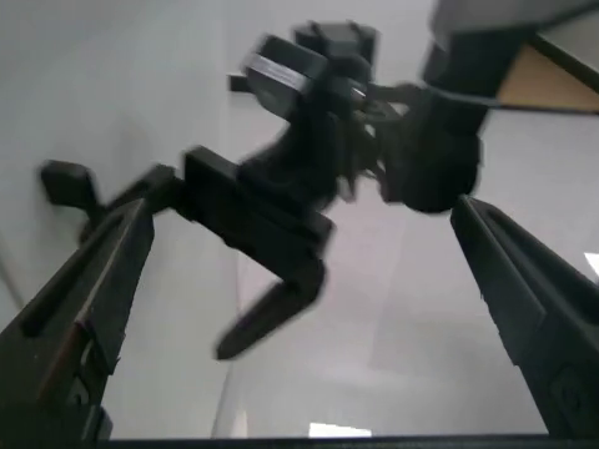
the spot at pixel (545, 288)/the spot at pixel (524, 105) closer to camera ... spot at pixel (545, 288)
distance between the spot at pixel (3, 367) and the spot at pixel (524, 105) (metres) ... 1.996
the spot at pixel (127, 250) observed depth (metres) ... 0.100
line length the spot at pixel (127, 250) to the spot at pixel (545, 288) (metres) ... 0.096
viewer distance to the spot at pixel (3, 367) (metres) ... 0.065
